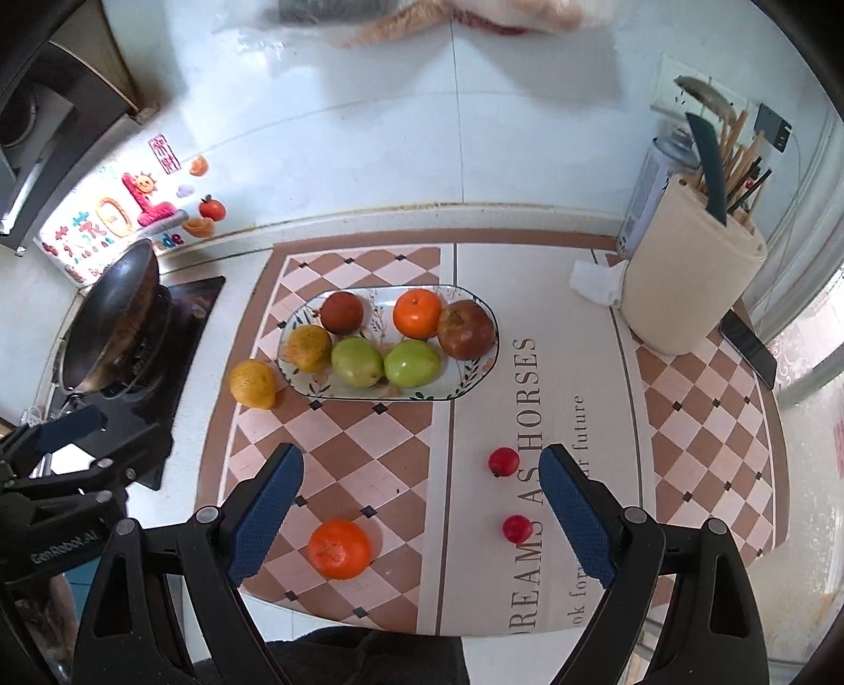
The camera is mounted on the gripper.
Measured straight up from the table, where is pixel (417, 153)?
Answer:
Approx. 14.2 cm.
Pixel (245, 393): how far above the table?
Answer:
Approx. 4.9 cm.
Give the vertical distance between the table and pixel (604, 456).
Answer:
Approx. 0.0 cm.
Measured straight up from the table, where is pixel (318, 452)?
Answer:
Approx. 0.0 cm.
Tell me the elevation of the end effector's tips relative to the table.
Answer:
Approx. 22.7 cm.
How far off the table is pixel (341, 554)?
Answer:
Approx. 4.6 cm.
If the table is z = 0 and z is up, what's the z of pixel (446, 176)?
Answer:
Approx. 9.8 cm.
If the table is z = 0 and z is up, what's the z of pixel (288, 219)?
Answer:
Approx. 4.9 cm.
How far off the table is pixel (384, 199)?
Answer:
Approx. 6.2 cm.
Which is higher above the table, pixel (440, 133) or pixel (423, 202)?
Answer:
Pixel (440, 133).
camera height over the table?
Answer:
Approx. 35.8 cm.
